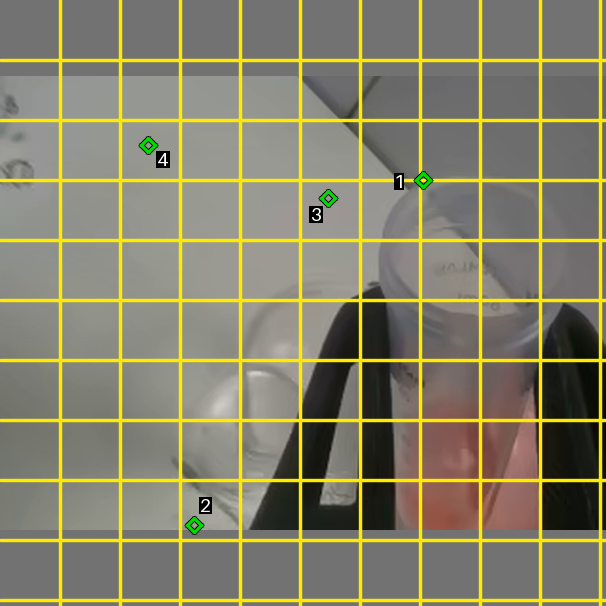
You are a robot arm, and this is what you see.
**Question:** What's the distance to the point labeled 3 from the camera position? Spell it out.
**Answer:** forty-one centimetres

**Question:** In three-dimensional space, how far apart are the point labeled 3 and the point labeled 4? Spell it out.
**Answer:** eleven centimetres

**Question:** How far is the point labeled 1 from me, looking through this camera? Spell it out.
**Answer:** forty-three centimetres

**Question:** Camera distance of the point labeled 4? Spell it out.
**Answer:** thirty-eight centimetres

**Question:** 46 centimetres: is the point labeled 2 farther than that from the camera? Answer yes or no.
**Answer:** no

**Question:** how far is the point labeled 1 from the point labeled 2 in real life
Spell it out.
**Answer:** twenty-seven centimetres

